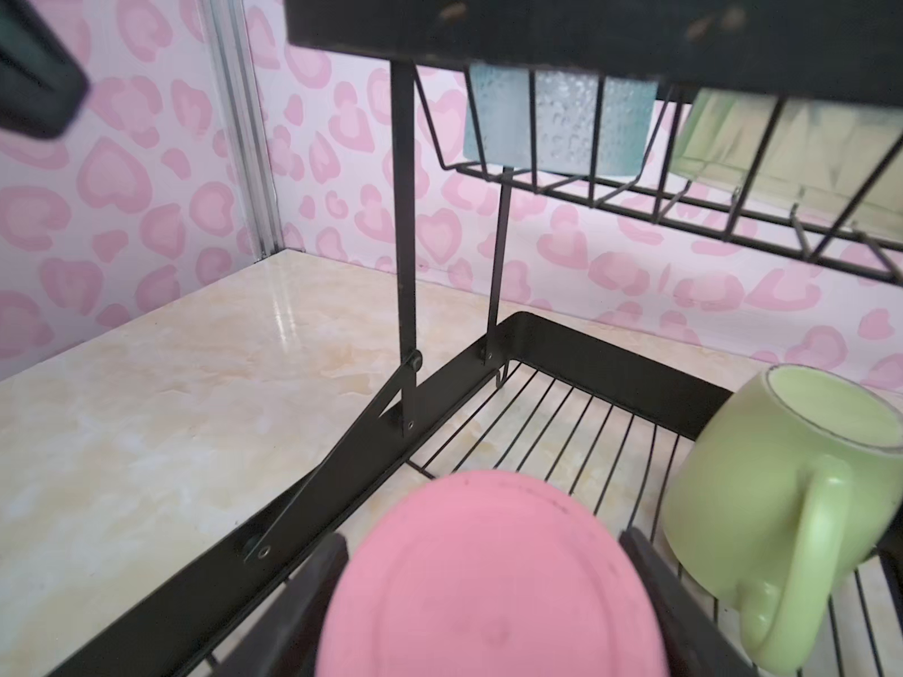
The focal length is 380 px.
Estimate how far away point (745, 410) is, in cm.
18.8
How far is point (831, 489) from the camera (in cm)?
15.0
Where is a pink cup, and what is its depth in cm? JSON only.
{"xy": [489, 581], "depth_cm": 6.6}
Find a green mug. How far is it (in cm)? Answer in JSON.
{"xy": [787, 487], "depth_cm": 16.4}
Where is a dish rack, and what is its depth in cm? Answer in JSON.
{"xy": [625, 38], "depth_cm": 6.0}
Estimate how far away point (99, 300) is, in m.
0.441
